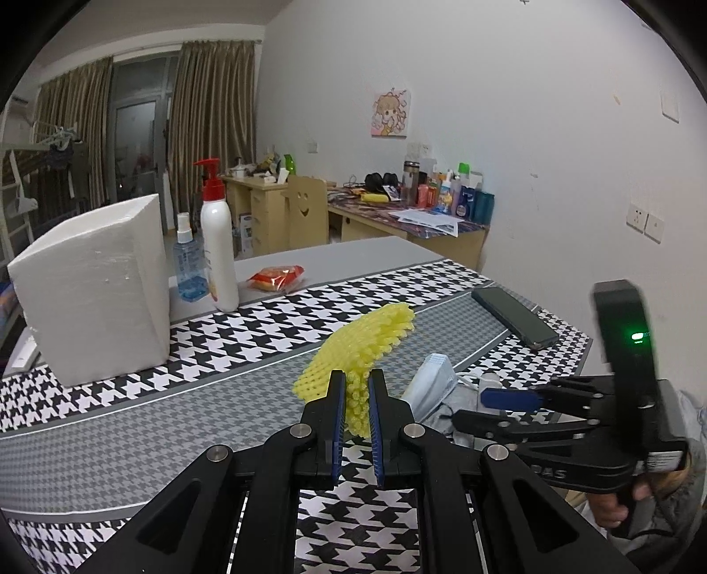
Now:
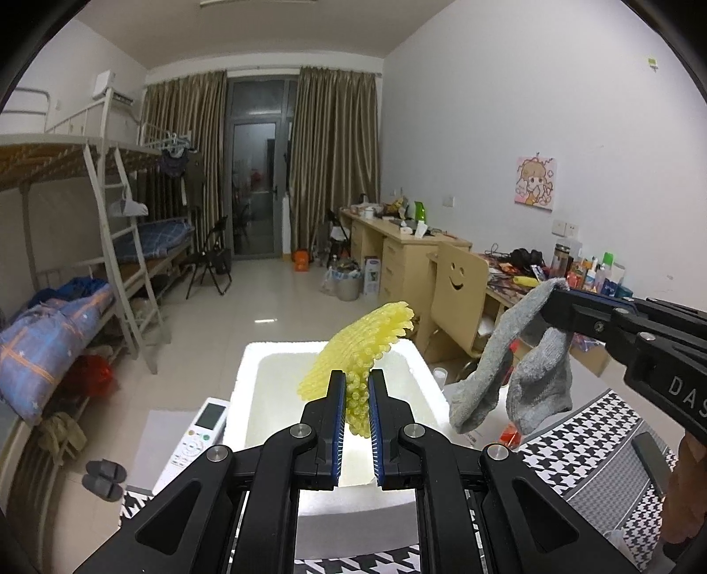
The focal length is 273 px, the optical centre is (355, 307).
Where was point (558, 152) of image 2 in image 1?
[412, 84]
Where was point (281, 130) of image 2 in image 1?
[161, 108]
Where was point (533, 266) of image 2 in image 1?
[385, 186]
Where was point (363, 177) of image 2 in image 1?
[238, 141]
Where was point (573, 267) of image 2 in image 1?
[427, 181]
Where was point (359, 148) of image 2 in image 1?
[234, 114]
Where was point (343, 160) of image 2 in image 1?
[219, 127]
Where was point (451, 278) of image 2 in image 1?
[299, 207]
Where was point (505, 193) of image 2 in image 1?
[363, 129]
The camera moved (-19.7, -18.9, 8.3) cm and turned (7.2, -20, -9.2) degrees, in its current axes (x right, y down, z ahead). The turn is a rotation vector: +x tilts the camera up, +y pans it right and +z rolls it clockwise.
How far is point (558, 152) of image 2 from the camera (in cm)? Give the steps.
In image 1: (412, 84)
Lens distortion: too large to triangulate
Estimated depth ≈ 96.1 cm
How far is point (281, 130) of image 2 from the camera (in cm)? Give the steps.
In image 1: (161, 108)
Lens distortion: too large to triangulate
Estimated depth ≈ 299.0 cm
